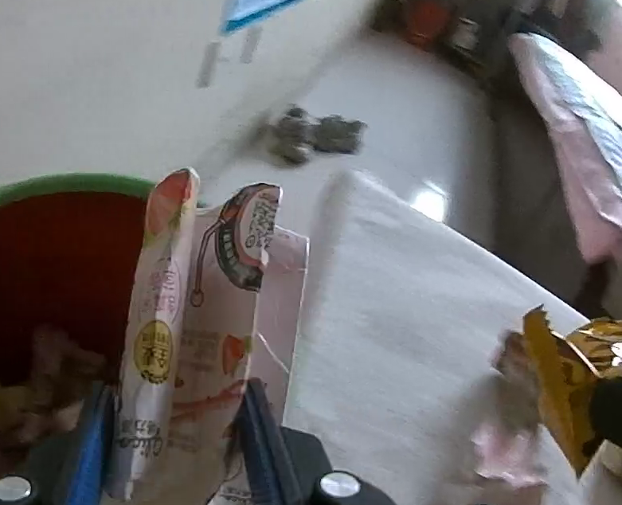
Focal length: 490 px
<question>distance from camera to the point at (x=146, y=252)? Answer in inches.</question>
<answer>approximately 4.6 inches</answer>
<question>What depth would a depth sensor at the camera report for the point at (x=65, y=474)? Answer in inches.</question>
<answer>approximately 2.8 inches</answer>
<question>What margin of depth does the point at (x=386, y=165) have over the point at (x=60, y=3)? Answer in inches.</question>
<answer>approximately 42.4 inches</answer>
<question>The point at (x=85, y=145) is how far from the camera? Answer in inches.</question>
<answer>approximately 20.5 inches</answer>
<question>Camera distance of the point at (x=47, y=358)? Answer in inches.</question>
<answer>approximately 13.8 inches</answer>
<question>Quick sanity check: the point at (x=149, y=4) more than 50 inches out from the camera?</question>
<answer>no</answer>
